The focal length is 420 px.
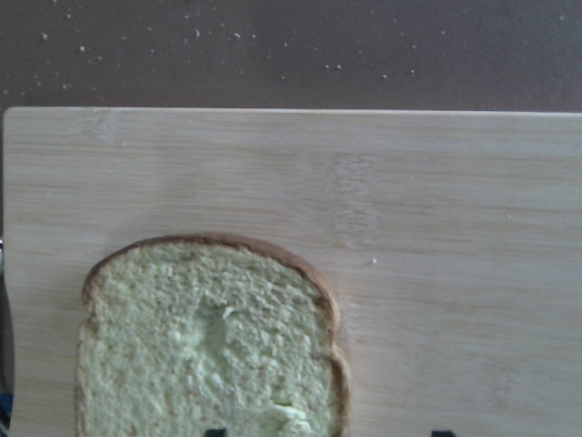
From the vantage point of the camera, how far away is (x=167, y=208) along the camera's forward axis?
18.9cm

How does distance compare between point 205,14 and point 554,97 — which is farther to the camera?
point 205,14

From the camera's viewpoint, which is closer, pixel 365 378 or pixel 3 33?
pixel 365 378

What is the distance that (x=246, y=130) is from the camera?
0.181 meters

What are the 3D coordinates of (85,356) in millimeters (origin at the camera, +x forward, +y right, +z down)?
(188, -92, 62)

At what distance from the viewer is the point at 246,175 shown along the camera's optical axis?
7.18 inches

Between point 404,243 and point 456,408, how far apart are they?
73 millimetres

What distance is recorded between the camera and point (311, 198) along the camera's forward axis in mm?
179

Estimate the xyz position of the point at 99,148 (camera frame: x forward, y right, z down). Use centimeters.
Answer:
(19.2, -8.8, -3.1)

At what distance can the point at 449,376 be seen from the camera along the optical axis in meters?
0.176

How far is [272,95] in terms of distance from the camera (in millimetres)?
187

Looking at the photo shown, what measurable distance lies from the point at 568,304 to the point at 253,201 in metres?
0.134

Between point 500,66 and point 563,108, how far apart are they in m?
0.030

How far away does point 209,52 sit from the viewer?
0.626 feet

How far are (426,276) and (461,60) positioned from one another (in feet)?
0.296

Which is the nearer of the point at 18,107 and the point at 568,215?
the point at 568,215

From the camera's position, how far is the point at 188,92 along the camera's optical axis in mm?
194

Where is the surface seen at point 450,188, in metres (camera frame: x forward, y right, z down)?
(0.170, 0.064, -0.012)

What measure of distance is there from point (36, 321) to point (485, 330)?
206mm

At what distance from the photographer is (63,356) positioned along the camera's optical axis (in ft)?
0.670

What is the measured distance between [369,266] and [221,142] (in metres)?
0.083
